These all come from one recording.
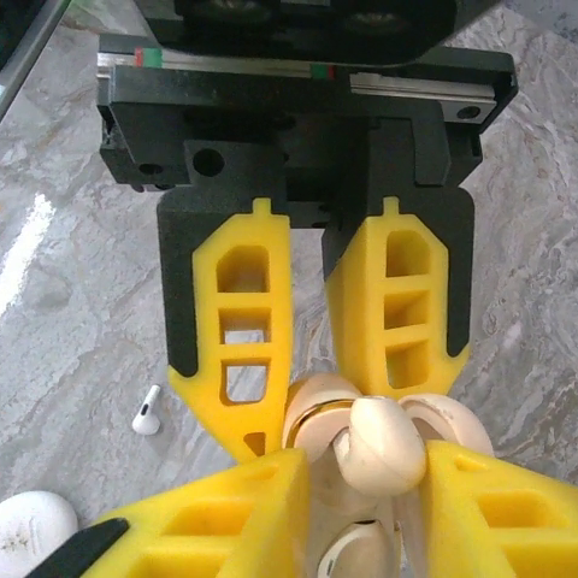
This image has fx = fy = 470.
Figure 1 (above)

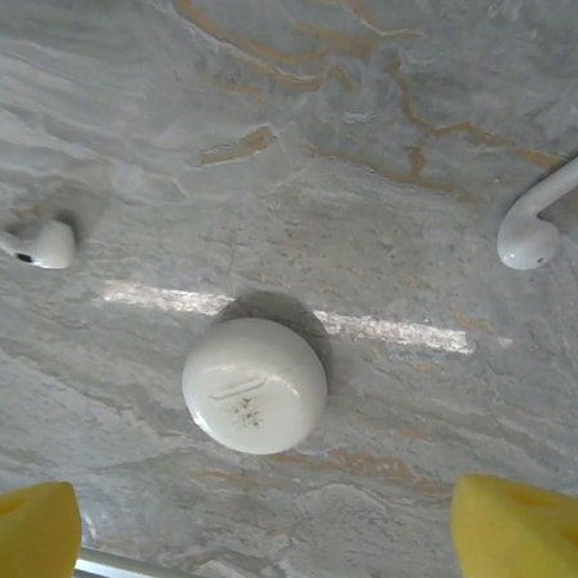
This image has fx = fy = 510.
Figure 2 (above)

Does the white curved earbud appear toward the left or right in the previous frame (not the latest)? right
